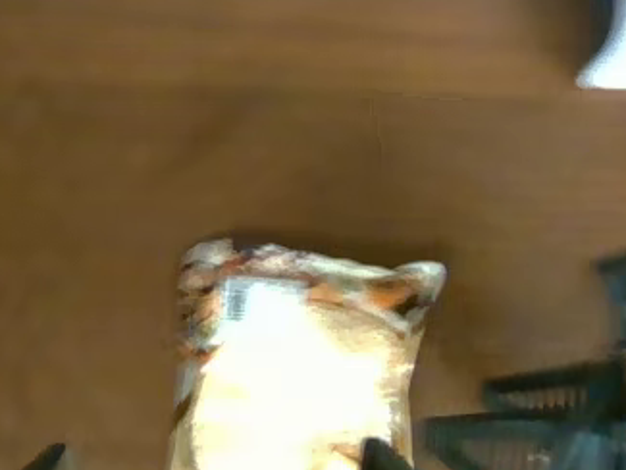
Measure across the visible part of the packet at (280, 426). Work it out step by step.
True size ≈ 13.9 cm
Edges: (178, 416), (409, 439)
Apparent size = √((409 - 178)² + (439 - 416)²) = 232 px
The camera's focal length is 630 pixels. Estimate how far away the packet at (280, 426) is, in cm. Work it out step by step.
Distance from the camera = focal length · true size / apparent size = 630 · 13.9 / 232 = 37.7 cm
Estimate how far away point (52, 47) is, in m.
0.423
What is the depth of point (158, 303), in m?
0.399
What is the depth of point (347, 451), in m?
0.365
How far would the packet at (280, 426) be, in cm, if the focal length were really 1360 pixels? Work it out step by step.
Distance from the camera = focal length · true size / apparent size = 1360 · 13.9 / 232 = 81.5 cm
